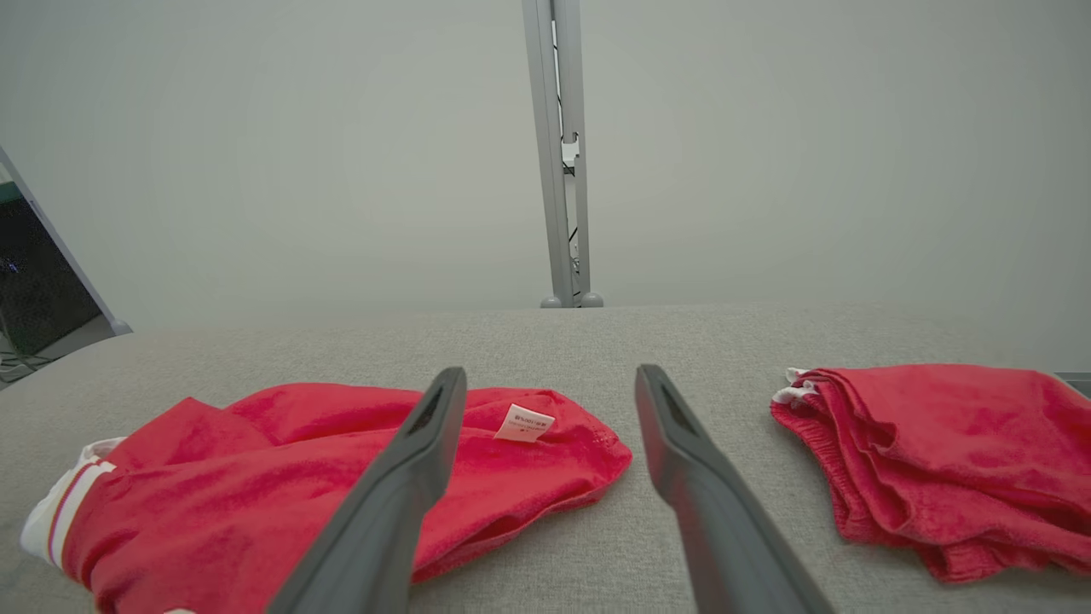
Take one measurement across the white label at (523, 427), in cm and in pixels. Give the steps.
Real size ~ 2.5 cm
Edges: (503, 420), (543, 434)
Apparent size = sqrt((543 - 503)**2 + (434 - 420)**2) = 42 px
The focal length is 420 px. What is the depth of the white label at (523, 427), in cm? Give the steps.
Distance = focal length * real size / apparent size = 420 * 2.5 / 42 = 25.0 cm
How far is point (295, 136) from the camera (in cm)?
66.0
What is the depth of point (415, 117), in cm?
62.8
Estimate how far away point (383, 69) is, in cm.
59.9
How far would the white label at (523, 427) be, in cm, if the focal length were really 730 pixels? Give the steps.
Distance = focal length * real size / apparent size = 730 * 2.5 / 42 = 43.5 cm
